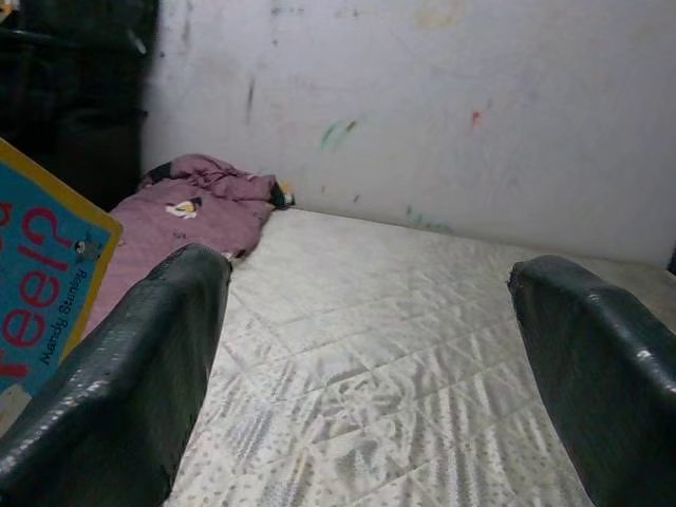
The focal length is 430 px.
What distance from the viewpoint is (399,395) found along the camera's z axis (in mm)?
706

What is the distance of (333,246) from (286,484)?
2.546 feet

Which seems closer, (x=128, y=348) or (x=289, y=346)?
(x=128, y=348)

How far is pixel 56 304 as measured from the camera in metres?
0.292

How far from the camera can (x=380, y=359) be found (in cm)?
78.9

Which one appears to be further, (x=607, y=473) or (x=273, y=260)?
(x=273, y=260)

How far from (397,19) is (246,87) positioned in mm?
524

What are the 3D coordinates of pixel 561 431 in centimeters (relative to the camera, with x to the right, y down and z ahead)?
(4.3, 3.6, 8.4)

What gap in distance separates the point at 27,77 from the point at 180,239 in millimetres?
548

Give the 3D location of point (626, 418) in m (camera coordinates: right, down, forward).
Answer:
(0.043, 0.026, 0.065)

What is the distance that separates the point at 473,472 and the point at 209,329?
609 mm

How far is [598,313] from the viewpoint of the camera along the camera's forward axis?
0.072 m

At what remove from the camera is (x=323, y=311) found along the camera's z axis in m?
0.920

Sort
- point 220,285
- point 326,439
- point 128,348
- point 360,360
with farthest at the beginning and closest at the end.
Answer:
point 360,360, point 326,439, point 220,285, point 128,348

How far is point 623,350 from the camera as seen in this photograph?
65 mm

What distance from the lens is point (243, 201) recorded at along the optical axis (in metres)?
1.377

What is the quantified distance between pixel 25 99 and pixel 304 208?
84.4 cm

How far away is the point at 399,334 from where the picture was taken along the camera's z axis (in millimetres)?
873

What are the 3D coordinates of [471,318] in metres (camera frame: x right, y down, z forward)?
(0.293, 0.158, 0.967)

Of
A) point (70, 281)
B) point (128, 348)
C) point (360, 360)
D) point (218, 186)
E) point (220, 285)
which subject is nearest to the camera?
point (128, 348)

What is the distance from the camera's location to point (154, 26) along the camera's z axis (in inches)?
54.93

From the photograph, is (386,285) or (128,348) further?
(386,285)
